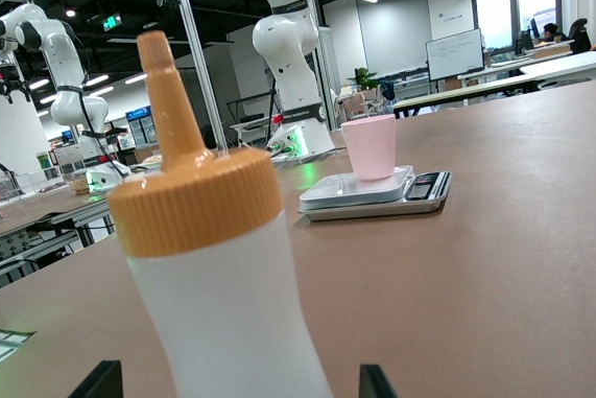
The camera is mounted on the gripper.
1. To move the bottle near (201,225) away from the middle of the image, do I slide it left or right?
left
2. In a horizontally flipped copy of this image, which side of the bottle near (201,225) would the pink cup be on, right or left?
left
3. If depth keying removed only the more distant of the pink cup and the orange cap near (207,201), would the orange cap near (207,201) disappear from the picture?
no
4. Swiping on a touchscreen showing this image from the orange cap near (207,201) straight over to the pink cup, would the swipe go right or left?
right
